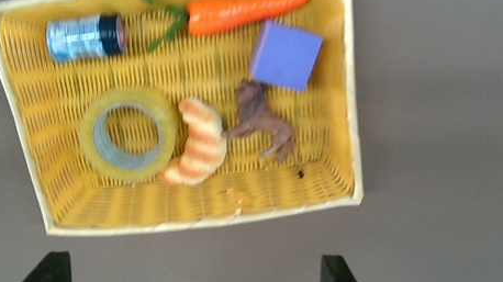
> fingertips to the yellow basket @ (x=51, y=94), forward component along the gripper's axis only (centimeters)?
37.0 cm
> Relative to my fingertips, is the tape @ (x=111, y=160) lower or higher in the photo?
higher
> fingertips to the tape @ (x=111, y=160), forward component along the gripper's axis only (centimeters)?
34.3 cm
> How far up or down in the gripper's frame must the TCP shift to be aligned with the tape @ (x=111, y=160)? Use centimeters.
down: 4.0 cm
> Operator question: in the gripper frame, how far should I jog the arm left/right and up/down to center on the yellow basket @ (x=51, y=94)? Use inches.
left: 8.1 in and up: 1.4 in
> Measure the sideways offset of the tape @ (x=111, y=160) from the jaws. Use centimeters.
left: 12.5 cm
